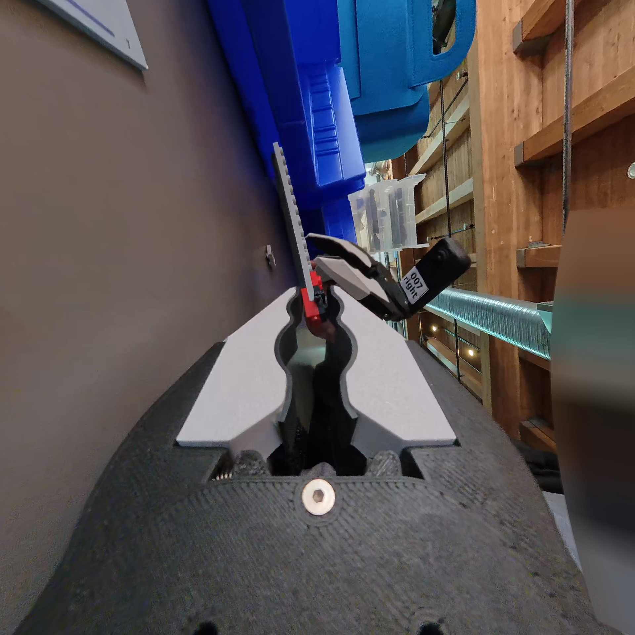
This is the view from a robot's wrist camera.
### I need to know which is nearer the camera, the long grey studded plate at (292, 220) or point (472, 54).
The long grey studded plate at (292, 220) is in front.

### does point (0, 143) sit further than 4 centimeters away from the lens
yes

